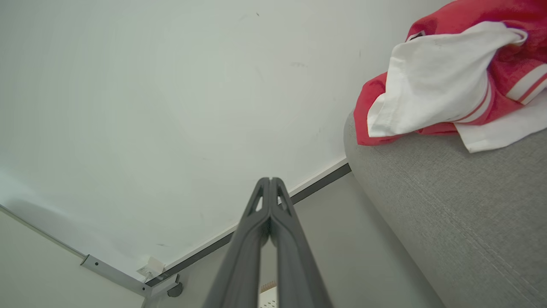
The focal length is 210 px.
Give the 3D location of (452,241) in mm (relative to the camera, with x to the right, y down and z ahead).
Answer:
(176, 69, 197)

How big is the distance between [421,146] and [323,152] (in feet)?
1.624

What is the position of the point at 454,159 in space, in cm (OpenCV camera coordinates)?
(19.2, -1.1, 21.4)

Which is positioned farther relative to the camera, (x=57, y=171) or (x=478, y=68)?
(x=57, y=171)

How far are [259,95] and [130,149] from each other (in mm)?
471

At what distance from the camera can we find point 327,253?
2.048 feet

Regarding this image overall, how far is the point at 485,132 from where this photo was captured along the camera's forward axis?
0.190m

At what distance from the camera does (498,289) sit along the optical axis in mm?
155

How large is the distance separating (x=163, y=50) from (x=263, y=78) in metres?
0.280

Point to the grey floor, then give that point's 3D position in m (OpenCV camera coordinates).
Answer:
(342, 247), at (0.204, 0.228, 0.608)

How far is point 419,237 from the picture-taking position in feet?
0.797

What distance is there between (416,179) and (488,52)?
0.457ft

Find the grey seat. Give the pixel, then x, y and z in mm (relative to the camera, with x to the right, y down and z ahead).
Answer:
(449,222), at (177, 52, 202)

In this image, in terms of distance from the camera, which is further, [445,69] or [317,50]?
[317,50]

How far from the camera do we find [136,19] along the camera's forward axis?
517mm

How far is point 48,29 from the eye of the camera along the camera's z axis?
1.667 ft

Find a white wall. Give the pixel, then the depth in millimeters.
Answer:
[170, 85], 605 millimeters

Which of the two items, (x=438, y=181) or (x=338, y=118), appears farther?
(x=338, y=118)

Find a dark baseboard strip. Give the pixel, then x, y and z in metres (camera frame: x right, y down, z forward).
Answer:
(319, 183), at (0.185, 0.051, 0.812)

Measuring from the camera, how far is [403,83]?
20.9 centimetres

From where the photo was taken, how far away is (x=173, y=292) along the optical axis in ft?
2.936

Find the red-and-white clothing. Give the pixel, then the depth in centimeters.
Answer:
(449, 77), 17.5 centimeters
